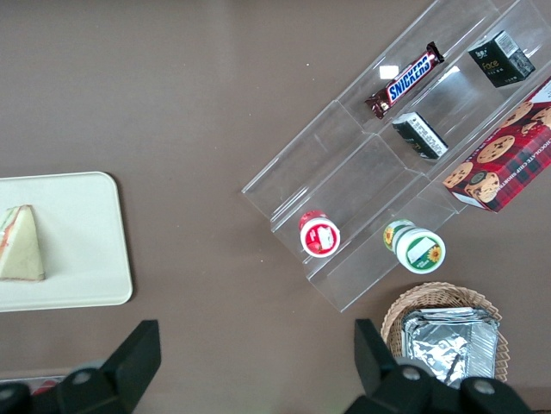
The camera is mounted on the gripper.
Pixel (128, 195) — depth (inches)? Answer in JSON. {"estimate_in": 24.6}
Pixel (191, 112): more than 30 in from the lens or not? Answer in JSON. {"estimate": false}
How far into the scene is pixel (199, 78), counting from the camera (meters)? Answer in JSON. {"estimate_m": 0.586}
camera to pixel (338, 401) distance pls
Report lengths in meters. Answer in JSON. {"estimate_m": 0.688}
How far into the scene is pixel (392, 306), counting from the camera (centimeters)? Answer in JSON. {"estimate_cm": 62.6}
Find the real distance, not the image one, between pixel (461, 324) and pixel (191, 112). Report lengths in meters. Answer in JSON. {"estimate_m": 0.592}
